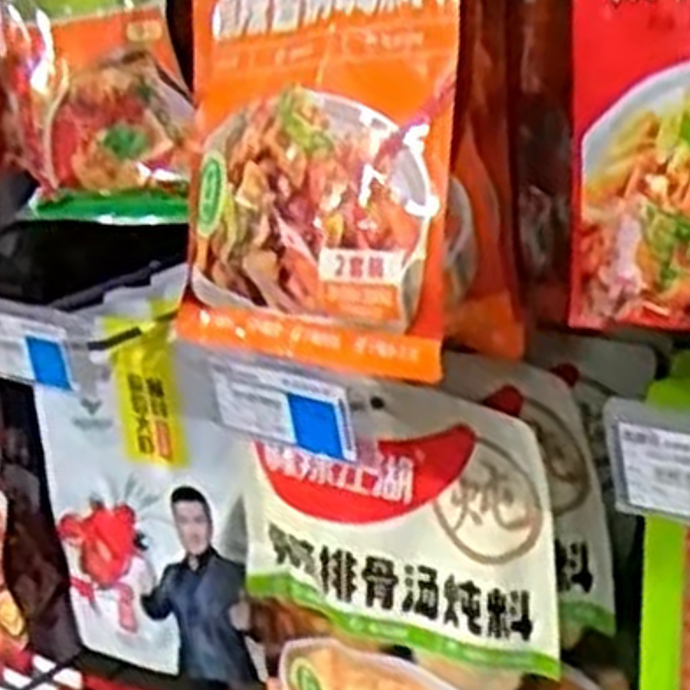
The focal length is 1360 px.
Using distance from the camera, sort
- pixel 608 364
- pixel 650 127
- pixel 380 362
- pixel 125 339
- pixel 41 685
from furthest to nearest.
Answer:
pixel 41 685 → pixel 125 339 → pixel 608 364 → pixel 380 362 → pixel 650 127

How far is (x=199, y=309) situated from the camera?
67.9 cm

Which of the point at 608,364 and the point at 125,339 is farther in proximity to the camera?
the point at 125,339

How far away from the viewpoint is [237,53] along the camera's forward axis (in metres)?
0.635

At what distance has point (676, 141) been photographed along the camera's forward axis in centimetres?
50.7

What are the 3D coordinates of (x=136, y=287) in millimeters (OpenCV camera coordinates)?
(-129, -36, 840)

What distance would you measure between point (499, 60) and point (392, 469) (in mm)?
204

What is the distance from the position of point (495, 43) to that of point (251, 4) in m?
0.129

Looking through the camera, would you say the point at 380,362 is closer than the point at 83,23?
Yes

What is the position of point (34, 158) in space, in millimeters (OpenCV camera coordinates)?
(-185, -111, 815)

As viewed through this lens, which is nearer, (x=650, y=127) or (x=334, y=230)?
(x=650, y=127)

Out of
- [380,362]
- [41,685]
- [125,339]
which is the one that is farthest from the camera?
[41,685]

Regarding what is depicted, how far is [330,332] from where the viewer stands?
1.943ft

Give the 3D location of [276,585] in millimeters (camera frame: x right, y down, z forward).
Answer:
(-37, 128, 724)

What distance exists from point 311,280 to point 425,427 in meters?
0.103

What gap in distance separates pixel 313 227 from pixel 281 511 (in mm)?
183

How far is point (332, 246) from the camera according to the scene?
1.898 feet

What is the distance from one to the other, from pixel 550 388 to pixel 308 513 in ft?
0.487

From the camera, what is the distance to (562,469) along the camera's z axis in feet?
2.116

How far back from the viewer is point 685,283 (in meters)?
0.513

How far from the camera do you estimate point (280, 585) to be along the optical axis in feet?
2.372

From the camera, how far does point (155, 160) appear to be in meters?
0.771

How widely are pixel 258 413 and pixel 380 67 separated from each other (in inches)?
6.64
